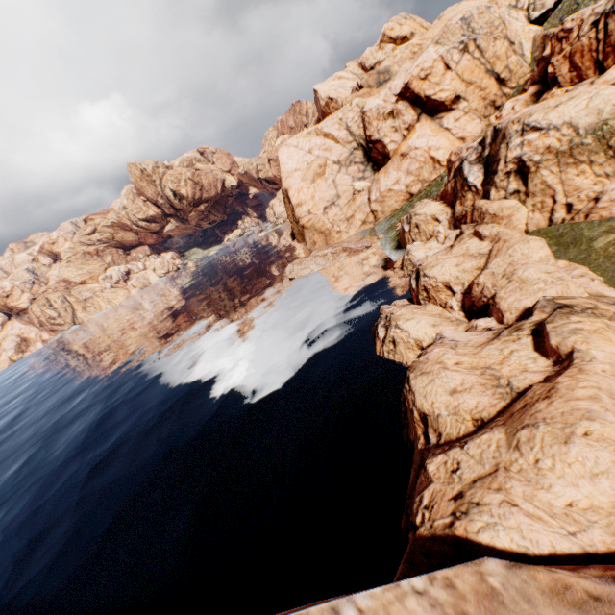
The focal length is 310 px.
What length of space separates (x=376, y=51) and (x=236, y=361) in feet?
251

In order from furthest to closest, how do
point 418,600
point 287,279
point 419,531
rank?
point 287,279 → point 419,531 → point 418,600

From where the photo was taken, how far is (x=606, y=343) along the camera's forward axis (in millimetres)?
9953

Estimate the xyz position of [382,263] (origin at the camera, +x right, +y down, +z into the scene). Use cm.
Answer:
(879, -509, 3581)

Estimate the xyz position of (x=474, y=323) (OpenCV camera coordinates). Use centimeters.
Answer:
(916, 87, 1689)

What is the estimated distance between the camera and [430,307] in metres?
21.8

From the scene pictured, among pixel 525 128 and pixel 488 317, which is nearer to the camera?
pixel 488 317

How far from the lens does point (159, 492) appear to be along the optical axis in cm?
1900

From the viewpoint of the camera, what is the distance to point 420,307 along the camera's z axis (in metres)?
22.6

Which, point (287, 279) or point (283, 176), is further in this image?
point (283, 176)

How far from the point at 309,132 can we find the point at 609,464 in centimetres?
6767

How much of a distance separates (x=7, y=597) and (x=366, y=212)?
184 feet

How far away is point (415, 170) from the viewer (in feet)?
159

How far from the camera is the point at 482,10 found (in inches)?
1929

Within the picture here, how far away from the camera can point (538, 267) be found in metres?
15.8

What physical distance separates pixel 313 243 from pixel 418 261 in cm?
3510

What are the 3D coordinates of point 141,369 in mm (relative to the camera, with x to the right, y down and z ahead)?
(-22118, 8270, 41031)

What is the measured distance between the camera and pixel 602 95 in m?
19.3

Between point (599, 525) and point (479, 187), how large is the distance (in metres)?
24.5

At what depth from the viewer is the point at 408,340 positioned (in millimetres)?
19031

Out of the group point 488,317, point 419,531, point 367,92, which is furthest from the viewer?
point 367,92

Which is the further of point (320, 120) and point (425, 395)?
point (320, 120)

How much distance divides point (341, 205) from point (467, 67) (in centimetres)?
2839
